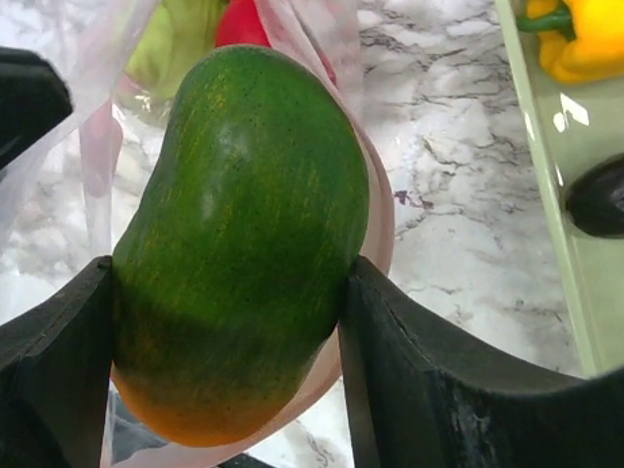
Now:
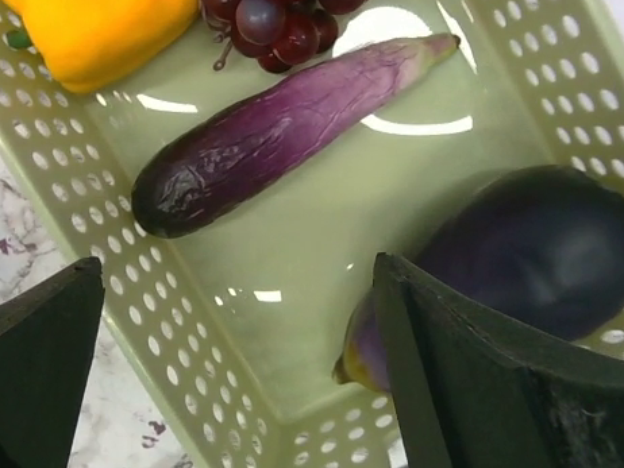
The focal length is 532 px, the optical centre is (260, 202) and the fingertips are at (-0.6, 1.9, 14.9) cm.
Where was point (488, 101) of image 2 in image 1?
out of view
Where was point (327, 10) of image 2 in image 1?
out of view
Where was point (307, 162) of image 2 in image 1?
out of view
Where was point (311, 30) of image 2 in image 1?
out of view
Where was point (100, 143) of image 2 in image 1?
[543, 134]
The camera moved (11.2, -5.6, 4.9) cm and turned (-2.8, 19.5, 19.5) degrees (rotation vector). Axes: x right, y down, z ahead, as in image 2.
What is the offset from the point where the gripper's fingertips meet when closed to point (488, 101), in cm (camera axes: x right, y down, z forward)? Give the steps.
Same point in image 1: out of view, so can't triangulate
Depth by eye ≈ 25.7 cm
Right of the camera = (x - centre x) * depth / focal length = (488 - 260) * 25.7 / 532 = 11.0 cm
Down from the camera = (y - centre y) * depth / focal length = (101 - 202) * 25.7 / 532 = -4.9 cm
Offset = (right, down, depth) - fingertips = (11.0, -4.9, 25.7) - (-0.6, 1.9, 14.9) = (11.6, -6.8, 10.8) cm
Between the fingers? no
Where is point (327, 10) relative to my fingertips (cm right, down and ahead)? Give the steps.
Same point in image 1: out of view, so can't triangulate
Depth by eye ≈ 21.6 cm
Right of the camera = (x - centre x) * depth / focal length = (327 - 260) * 21.6 / 532 = 2.7 cm
Down from the camera = (y - centre y) * depth / focal length = (10 - 202) * 21.6 / 532 = -7.8 cm
Offset = (right, down, depth) - fingertips = (2.7, -7.8, 21.6) - (-0.6, 1.9, 14.9) = (3.3, -9.7, 6.7) cm
Between the fingers? no
